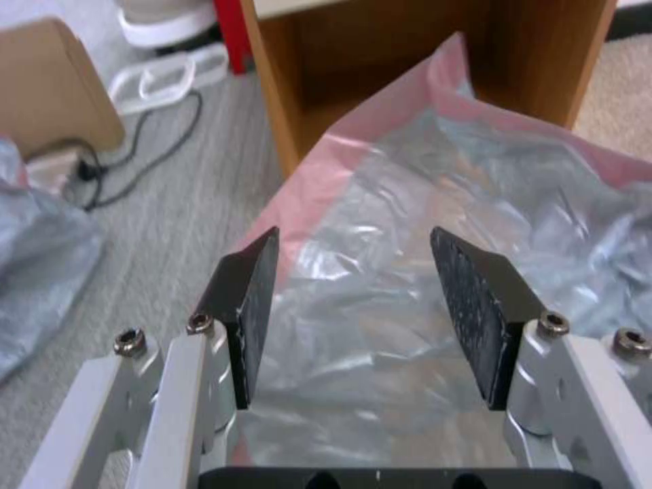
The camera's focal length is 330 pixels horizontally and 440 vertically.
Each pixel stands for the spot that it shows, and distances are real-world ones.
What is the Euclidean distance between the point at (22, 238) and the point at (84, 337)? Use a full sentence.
Between the point at (22, 238) and the point at (84, 337), the distance is 14 cm.
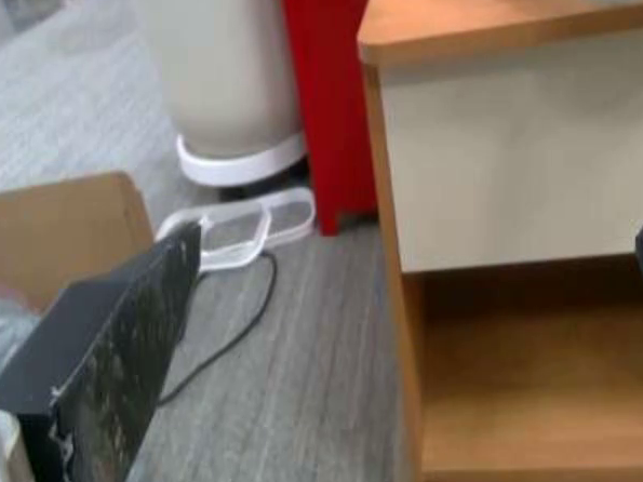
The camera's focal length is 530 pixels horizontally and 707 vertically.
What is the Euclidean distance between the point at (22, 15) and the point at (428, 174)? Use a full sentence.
Between the point at (22, 15) and the point at (428, 174), the distance is 349 cm.
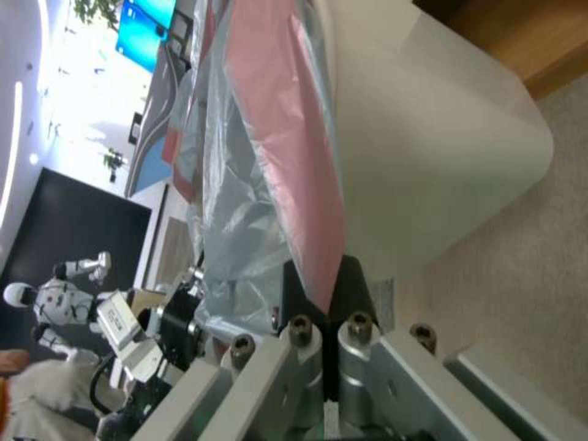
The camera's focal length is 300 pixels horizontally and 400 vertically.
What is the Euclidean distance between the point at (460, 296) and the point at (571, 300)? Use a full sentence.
Between the point at (460, 296) and the point at (571, 300), the distance is 15 cm.
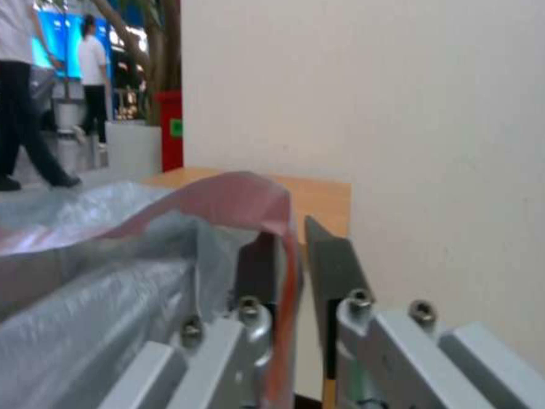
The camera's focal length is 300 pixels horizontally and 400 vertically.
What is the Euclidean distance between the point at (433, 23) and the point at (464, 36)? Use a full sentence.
Between the point at (433, 23) and the point at (464, 36), the distance is 6 cm.
